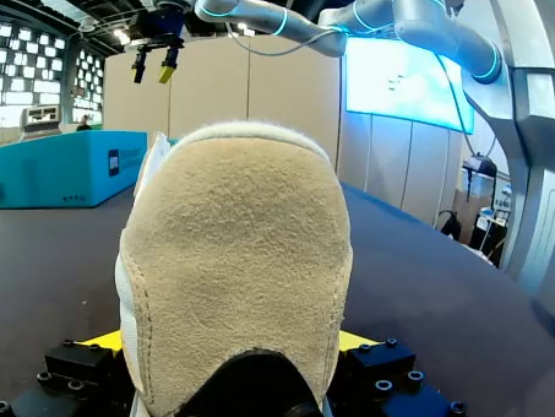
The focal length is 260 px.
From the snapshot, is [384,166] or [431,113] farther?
[384,166]

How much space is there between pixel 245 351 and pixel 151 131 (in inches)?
105.28

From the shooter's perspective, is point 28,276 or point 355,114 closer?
point 28,276

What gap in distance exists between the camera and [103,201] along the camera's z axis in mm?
414

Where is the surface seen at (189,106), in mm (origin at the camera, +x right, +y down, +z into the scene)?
(-792, -984, 2212)

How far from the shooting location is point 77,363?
0.045 meters

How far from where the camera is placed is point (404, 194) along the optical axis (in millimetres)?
2447

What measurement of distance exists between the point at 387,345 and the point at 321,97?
2.296 metres

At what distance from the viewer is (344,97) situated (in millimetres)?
2069

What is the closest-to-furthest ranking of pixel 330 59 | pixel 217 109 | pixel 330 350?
pixel 330 350 → pixel 330 59 → pixel 217 109

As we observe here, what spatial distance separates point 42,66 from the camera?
3.540 meters

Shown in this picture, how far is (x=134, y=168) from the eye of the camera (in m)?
0.587

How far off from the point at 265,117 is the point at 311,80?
540mm

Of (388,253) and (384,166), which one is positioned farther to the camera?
(384,166)

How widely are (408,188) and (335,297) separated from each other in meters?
2.736

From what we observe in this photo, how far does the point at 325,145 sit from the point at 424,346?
86.41 inches

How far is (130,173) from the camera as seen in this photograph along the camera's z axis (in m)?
0.560

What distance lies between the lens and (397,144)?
2313 mm

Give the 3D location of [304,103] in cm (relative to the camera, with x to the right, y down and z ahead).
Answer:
(26.0, -91.1, 213.3)

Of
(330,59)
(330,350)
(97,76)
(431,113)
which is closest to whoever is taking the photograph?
(330,350)

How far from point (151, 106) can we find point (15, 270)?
2.520 metres

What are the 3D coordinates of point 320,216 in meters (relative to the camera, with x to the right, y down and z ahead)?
(0.011, 0.002, 0.063)

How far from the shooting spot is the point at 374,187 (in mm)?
2417
